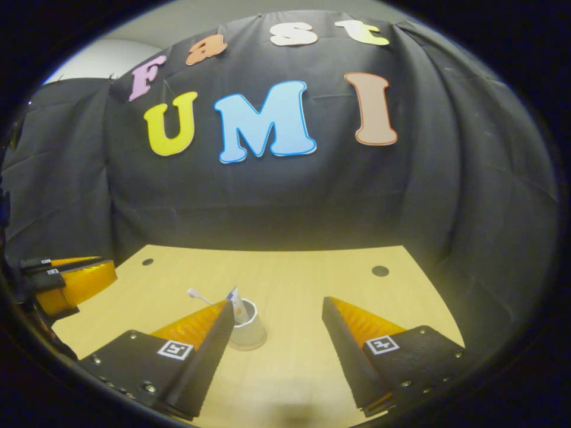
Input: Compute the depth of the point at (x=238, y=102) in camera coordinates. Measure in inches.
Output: 20.7
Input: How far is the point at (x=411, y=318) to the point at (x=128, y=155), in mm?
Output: 1249
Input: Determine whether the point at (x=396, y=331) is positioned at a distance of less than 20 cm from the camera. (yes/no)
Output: Yes
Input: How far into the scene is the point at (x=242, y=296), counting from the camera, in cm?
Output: 44.2
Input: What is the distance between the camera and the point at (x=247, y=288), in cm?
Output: 47.0
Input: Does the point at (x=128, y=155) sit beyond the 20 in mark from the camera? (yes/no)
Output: Yes
